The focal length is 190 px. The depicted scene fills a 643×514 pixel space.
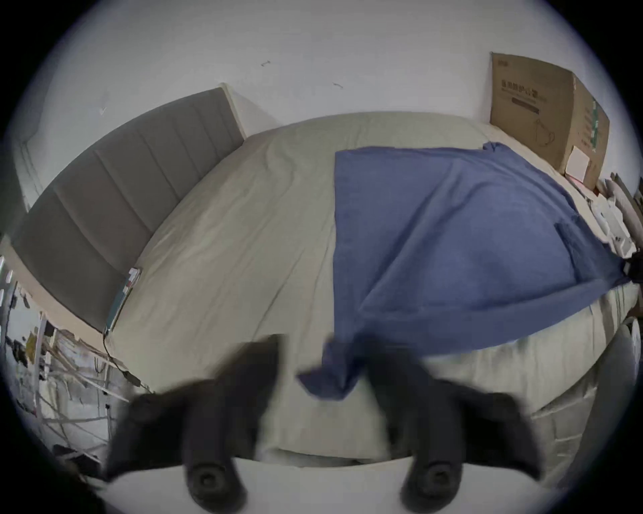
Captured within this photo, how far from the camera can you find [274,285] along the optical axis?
220mm

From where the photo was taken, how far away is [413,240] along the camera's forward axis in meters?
0.22

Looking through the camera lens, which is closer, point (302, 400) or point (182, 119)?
point (302, 400)

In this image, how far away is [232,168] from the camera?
55.3 cm

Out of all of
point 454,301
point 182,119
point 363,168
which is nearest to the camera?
point 454,301

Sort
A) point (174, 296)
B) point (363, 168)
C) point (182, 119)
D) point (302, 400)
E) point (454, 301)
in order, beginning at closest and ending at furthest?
point (302, 400) < point (454, 301) < point (174, 296) < point (363, 168) < point (182, 119)

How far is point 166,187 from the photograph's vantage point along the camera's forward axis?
458 mm

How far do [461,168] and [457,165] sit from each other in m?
0.01

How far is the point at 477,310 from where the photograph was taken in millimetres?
149

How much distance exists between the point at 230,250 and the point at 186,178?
515 millimetres

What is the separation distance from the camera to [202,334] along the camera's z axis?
19.2 centimetres

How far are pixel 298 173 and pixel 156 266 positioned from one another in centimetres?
37.6

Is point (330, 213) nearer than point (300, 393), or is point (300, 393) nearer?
point (300, 393)

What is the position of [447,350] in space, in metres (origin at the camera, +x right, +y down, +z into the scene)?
(0.114, 0.083, 0.134)

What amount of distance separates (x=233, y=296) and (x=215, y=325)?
43 millimetres

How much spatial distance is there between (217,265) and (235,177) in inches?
13.38

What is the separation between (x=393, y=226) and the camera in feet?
0.79

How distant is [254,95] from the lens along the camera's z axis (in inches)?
29.41

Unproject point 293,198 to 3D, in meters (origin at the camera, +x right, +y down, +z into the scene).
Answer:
(-0.052, -0.108, 0.332)

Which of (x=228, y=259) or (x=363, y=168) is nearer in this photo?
(x=228, y=259)

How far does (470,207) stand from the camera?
23.3cm

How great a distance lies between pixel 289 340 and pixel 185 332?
150 mm

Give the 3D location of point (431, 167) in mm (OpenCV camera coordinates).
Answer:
(227, -188, 325)
